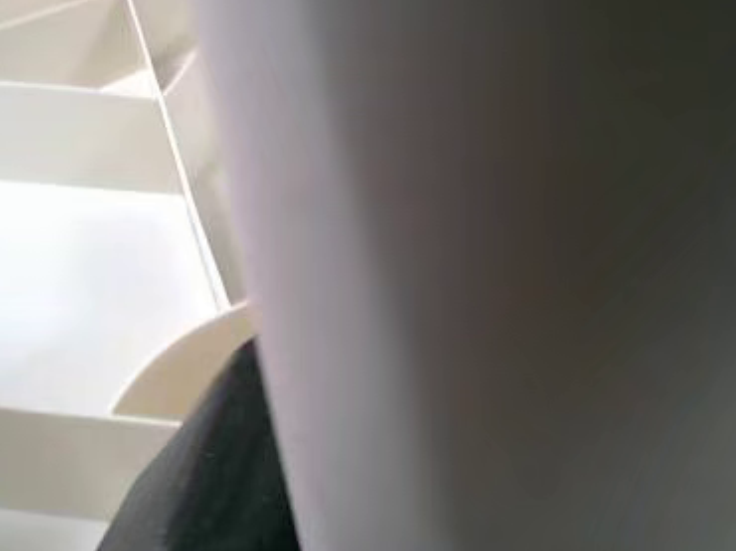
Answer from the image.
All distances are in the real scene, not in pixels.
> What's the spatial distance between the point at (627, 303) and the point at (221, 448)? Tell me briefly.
That's roughly 1.3 inches.
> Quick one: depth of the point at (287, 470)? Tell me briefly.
I'd estimate 2.4 inches.
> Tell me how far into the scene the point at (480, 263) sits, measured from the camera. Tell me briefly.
It's 1.9 inches away.
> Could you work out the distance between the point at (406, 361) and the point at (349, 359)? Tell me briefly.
Roughly 0.2 inches.
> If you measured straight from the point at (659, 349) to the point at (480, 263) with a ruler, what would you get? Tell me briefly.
roughly 0.5 inches
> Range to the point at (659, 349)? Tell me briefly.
About 2.0 inches from the camera.
